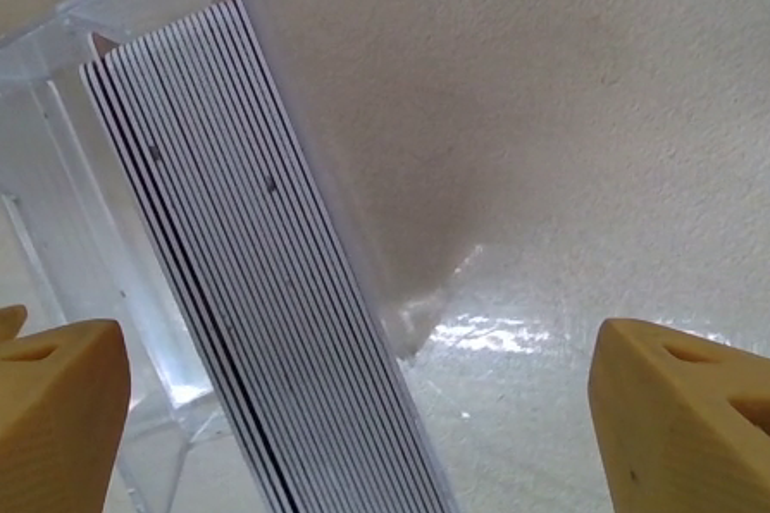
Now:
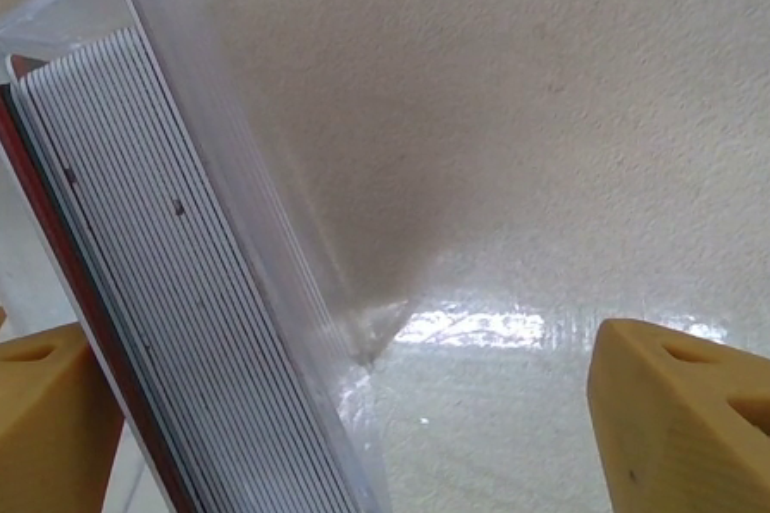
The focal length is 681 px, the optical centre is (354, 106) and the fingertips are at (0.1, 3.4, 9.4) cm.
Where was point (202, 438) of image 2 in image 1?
[284, 419]
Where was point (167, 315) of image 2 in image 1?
[253, 295]
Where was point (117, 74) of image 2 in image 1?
[212, 49]
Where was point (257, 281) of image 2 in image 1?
[349, 260]
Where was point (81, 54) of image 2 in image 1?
[173, 28]
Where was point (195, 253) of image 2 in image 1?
[285, 232]
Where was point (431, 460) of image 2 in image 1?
[471, 455]
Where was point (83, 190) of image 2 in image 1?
[168, 167]
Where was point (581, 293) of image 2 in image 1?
[629, 287]
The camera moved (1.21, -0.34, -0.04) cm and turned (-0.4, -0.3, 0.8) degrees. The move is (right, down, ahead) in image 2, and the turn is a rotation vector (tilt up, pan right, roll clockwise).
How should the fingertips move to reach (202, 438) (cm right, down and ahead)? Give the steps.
Same point in image 1: (284, 419)
Lens distortion: small
Without the rotation = (284, 419) rotated by (0.4, 0.3, -0.8) degrees = (292, 414)
Parallax in x = 292 - 202 = 90 px
Pixels from centre = 292 - 354 = -62 px
Depth = (focal length · move right - pixels from centre · move ahead) / parallax = (681 · 1.21 - (-62) · (-0.04)) / 90 = (824.01 - 2.48) / 90 = 821.53 / 90 = 9.1 cm
Right of the camera = (x - centre x) · depth / focal length = (202 - 354) · 9.1 / 681 = -2.0 cm
Down from the camera = (y - centre y) · depth / focal length = (438 - 106) · 9.1 / 681 = 4.4 cm
From the fingertips = (right, down, depth) - fingertips = (-2.0, 4.4, 9.1) - (0.1, 3.4, 9.4) = (-2.1, 1.0, -0.3) cm
If I closed now, would that point be between the fingertips? maybe
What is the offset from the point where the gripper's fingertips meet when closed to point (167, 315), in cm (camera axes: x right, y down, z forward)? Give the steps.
Same point in image 1: (253, 295)
Lens distortion: small
Without the rotation = (253, 295) rotated by (0.4, 0.3, -0.8) degrees = (259, 291)
Parallax in x = 259 - 167 = 92 px
Pixels from centre = 259 - 354 = -95 px
Depth = (focal length · move right - pixels from centre · move ahead) / parallax = (681 · 1.21 - (-95) · (-0.04)) / 92 = (824.01 - 3.8) / 92 = 820.21 / 92 = 8.9 cm
Right of the camera = (x - centre x) · depth / focal length = (167 - 354) · 8.9 / 681 = -2.4 cm
Down from the camera = (y - centre y) · depth / focal length = (315 - 106) · 8.9 / 681 = 2.7 cm
From the fingertips = (right, down, depth) - fingertips = (-2.4, 2.7, 8.9) - (0.1, 3.4, 9.4) = (-2.5, -0.7, -0.5) cm
If I closed now, would that point be between the fingertips? maybe
